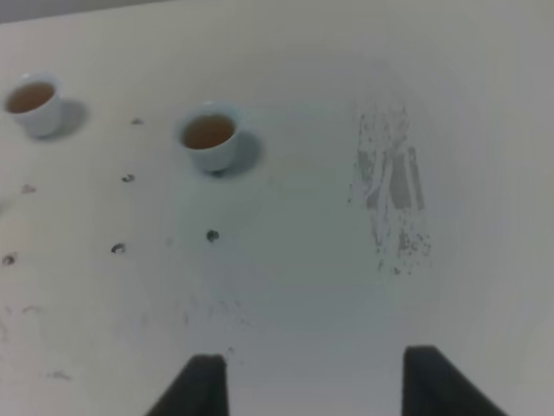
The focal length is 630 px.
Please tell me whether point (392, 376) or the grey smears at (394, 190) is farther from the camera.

the grey smears at (394, 190)

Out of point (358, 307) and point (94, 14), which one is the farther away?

point (94, 14)

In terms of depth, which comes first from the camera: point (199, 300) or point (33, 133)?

point (199, 300)

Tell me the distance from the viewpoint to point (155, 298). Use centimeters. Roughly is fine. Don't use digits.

forty-six centimetres

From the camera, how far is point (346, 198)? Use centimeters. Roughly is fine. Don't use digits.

fifty centimetres

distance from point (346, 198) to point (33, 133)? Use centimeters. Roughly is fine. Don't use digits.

thirty centimetres

